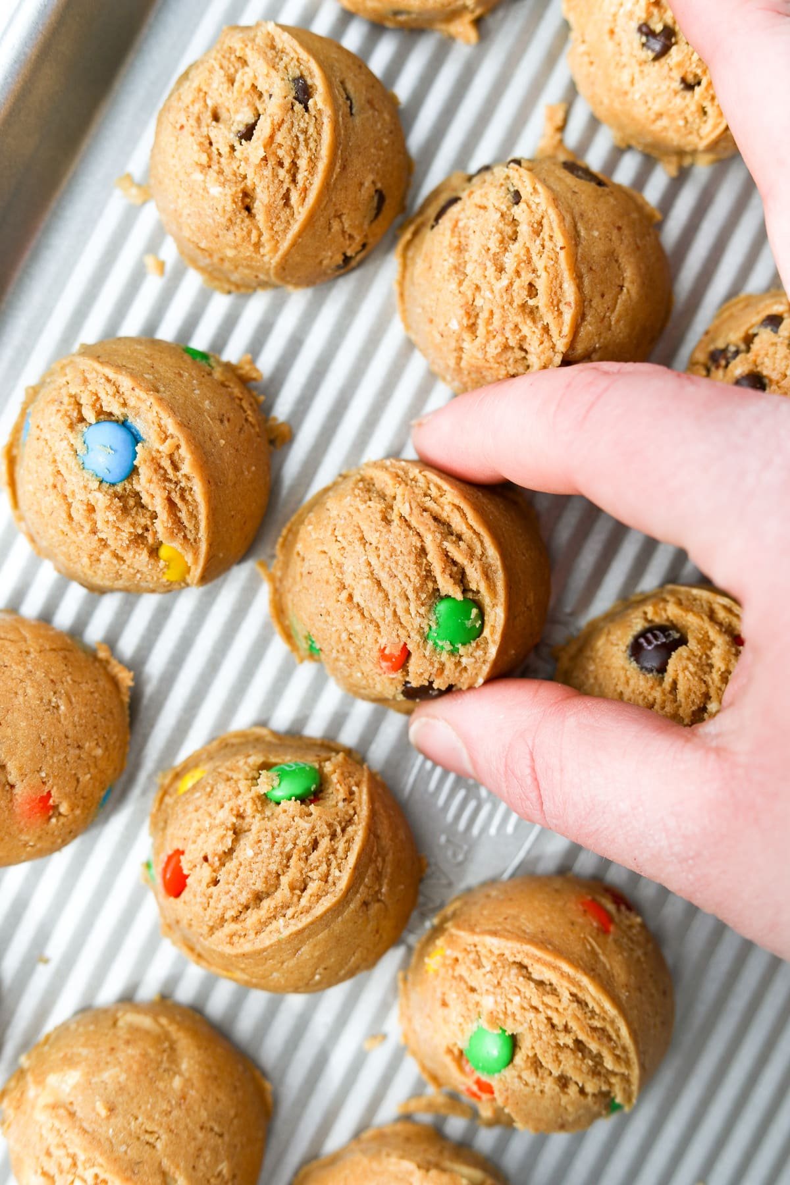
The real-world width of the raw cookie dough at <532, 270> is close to 40 millimetres.
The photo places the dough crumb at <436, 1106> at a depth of 210 millimetres.
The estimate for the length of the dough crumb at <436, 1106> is 13 millimetres.
